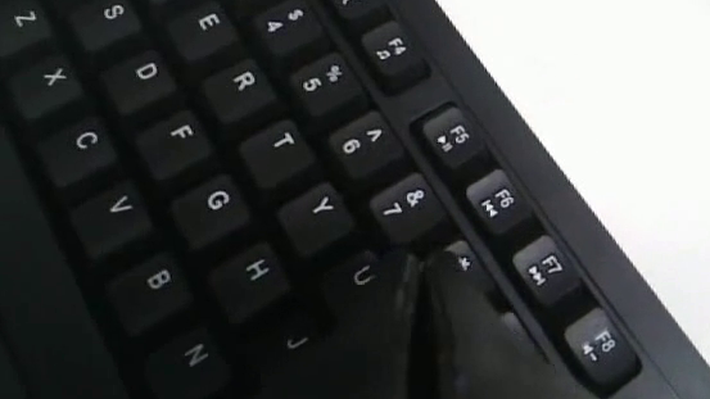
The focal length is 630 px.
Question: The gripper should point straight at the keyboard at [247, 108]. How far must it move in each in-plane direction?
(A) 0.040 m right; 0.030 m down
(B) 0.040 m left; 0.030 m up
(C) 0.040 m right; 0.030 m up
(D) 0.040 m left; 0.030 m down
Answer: B

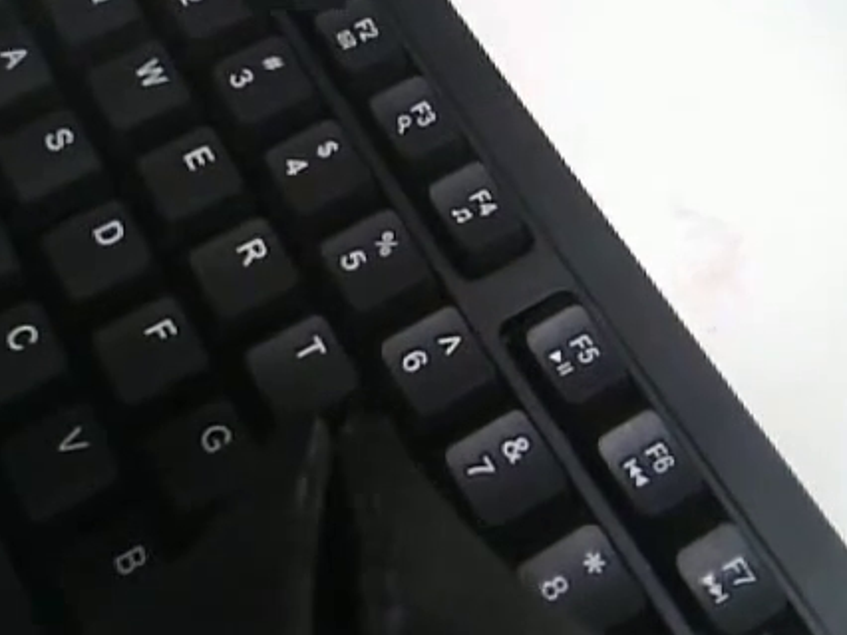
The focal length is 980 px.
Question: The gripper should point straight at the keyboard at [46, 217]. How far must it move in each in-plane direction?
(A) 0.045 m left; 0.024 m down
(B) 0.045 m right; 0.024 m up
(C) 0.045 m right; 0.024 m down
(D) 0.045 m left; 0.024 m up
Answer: D

